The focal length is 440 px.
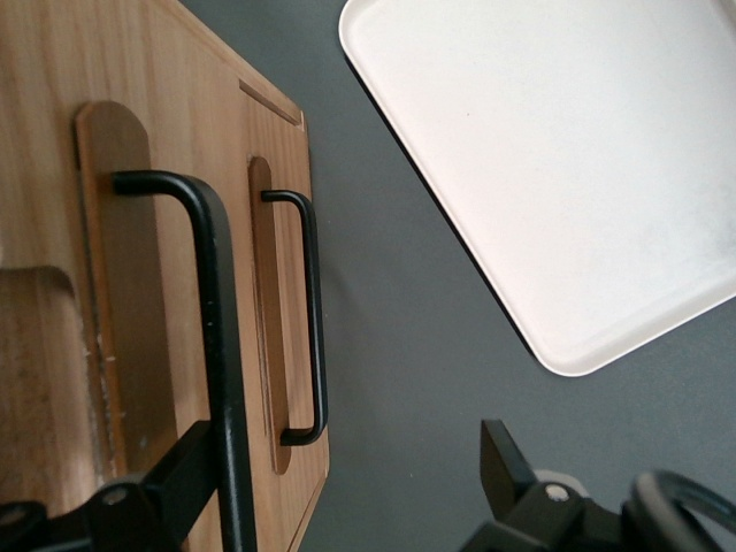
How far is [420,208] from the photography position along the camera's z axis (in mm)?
394

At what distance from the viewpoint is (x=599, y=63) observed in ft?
1.178

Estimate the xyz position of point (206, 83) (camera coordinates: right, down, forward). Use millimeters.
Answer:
(-78, -90, 205)

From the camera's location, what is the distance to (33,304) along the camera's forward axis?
0.115 m

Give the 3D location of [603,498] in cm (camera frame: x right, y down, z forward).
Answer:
(21.3, 20.7, 40.8)

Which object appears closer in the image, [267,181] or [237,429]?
[237,429]

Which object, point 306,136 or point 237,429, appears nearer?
point 237,429

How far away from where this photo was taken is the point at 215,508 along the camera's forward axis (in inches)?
7.36

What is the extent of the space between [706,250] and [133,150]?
1.383 feet

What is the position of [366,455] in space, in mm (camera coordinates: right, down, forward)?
(-7, 177, 434)

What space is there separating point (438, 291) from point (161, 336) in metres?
0.281

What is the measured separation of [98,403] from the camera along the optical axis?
0.129 m

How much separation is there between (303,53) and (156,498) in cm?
37.7

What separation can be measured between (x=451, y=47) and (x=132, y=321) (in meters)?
0.342

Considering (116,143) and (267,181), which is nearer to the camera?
(116,143)

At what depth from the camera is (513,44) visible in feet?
1.198

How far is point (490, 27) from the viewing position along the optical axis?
14.40 inches

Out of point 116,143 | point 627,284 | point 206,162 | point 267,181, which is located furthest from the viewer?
point 627,284

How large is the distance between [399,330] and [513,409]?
0.420 ft

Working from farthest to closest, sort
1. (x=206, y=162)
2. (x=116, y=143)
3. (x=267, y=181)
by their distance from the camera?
(x=267, y=181)
(x=206, y=162)
(x=116, y=143)

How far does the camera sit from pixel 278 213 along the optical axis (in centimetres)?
29.9

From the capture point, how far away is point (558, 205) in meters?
0.378

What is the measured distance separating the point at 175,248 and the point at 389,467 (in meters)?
0.344
